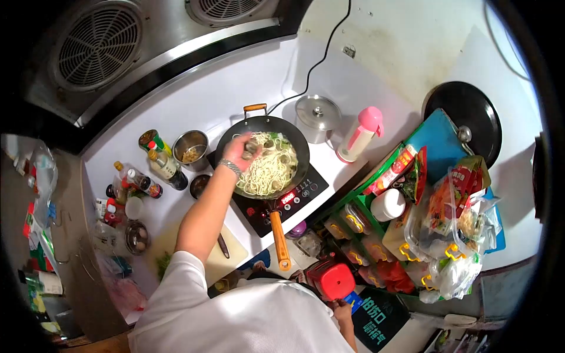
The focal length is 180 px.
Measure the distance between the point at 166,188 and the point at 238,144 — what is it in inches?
20.58

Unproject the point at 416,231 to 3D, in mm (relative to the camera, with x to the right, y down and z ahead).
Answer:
(463, 173, 419)

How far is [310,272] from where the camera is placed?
48.71 inches

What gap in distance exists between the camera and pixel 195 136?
2.382 feet

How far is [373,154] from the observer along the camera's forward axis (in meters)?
0.752

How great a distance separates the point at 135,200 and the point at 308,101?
0.921m

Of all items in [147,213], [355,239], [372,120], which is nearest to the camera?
[372,120]

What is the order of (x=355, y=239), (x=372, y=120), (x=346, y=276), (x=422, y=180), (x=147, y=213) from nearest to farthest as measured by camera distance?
(x=422, y=180), (x=372, y=120), (x=147, y=213), (x=355, y=239), (x=346, y=276)

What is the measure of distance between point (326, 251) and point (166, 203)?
3.602 ft

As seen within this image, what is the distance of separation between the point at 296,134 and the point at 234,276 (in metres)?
1.100

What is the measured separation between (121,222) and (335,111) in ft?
3.743

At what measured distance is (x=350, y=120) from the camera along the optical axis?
75.7 centimetres

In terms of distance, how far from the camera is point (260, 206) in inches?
25.58

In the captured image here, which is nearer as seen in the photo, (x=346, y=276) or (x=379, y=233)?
(x=379, y=233)

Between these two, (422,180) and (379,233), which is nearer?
(422,180)

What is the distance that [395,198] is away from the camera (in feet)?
1.745

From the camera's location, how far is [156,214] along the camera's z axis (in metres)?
0.678

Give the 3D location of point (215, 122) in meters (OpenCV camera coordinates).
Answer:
(-0.296, -0.288, 0.896)

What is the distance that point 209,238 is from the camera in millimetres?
369

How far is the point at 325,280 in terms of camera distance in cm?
97.9

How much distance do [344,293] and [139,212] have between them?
1.279m

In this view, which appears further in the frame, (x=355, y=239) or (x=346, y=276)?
(x=346, y=276)

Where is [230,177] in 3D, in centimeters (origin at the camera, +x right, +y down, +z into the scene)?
(-10.2, 0.1, 44.0)
